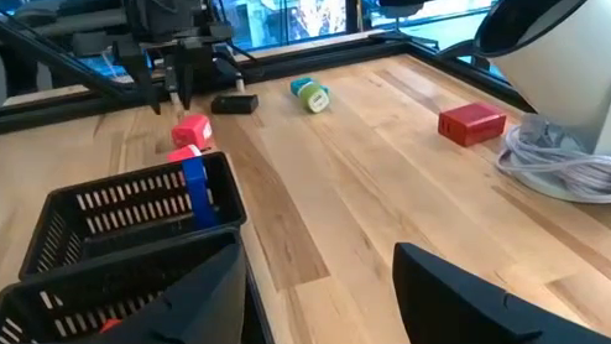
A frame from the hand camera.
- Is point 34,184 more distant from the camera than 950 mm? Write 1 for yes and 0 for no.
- 0
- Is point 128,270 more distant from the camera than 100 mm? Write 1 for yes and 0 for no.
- 1
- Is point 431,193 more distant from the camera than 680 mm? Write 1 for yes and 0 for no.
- 0
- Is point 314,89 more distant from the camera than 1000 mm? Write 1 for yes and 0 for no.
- 0
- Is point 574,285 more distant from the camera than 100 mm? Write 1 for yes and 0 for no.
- 1
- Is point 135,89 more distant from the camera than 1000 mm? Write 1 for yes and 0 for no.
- 0
